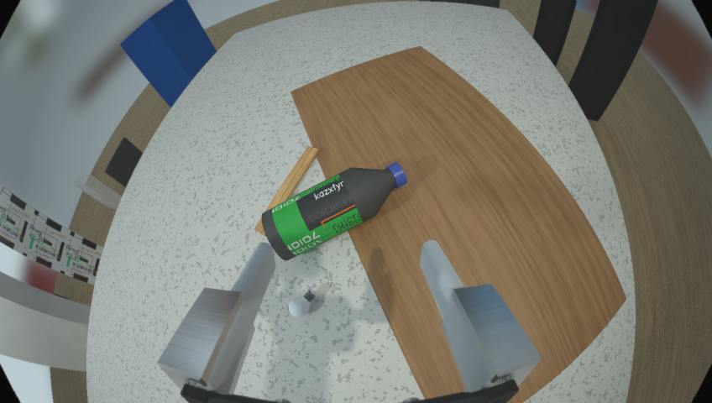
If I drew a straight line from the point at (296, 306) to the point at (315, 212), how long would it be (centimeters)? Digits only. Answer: 11
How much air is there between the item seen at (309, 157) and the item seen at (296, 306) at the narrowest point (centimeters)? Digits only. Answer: 10
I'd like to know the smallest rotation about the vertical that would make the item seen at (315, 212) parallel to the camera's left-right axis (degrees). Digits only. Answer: 25
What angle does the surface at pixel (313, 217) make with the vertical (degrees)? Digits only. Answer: 59
